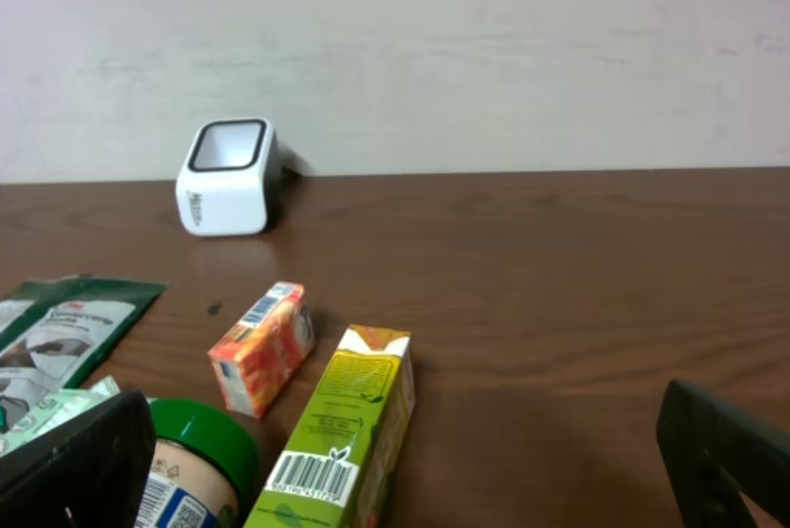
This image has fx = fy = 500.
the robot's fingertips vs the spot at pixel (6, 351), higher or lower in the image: lower
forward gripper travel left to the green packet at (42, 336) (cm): 22.9
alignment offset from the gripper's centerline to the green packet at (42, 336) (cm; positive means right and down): -26.0, 13.9
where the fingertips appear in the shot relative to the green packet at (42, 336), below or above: below
